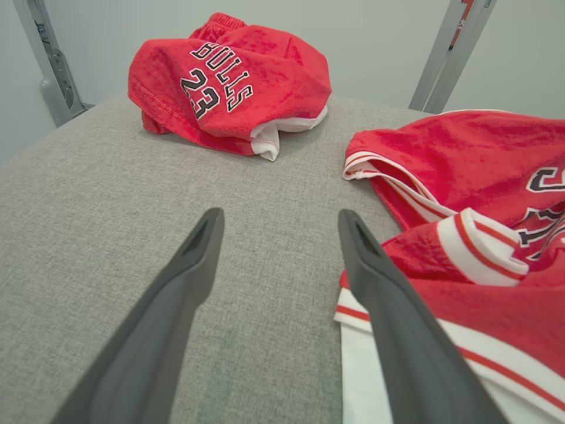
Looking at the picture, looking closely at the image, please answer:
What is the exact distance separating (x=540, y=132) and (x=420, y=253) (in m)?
0.150

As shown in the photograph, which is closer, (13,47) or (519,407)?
(519,407)

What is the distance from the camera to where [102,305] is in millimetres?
156

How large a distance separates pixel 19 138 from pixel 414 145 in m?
0.765

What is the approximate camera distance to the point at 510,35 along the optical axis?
1.756ft

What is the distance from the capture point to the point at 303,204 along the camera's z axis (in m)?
0.215

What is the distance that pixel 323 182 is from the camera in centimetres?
23.4

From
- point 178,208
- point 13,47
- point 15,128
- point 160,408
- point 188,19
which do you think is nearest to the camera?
point 160,408

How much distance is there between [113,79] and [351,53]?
66.9 centimetres

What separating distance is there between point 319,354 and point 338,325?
0.060ft

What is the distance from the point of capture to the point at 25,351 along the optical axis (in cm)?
13.8

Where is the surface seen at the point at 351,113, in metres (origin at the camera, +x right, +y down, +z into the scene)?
(0.080, -0.116, 0.336)

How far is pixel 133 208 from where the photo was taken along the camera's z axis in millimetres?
202

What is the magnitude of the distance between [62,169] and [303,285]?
0.221m

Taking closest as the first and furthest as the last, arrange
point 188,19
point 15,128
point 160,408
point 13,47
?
point 160,408 < point 13,47 < point 15,128 < point 188,19

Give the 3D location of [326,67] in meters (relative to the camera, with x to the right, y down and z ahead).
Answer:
(0.049, -0.162, 0.318)

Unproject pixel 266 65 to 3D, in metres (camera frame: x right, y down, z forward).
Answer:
(-0.013, -0.119, 0.228)

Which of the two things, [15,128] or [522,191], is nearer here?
[522,191]

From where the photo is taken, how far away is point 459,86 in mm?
617

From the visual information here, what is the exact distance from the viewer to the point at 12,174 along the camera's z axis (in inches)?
8.97

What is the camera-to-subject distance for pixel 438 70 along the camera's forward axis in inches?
23.92

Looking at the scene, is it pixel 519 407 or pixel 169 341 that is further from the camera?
pixel 519 407

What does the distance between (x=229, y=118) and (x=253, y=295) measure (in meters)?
0.142
